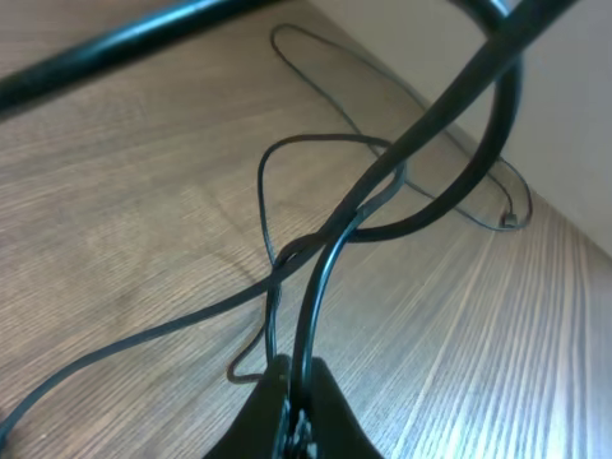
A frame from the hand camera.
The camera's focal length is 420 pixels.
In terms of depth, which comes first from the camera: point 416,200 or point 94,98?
point 94,98

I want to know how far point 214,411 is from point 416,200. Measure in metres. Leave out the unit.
0.309

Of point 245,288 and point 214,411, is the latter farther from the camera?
No.

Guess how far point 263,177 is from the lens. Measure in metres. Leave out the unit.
0.348

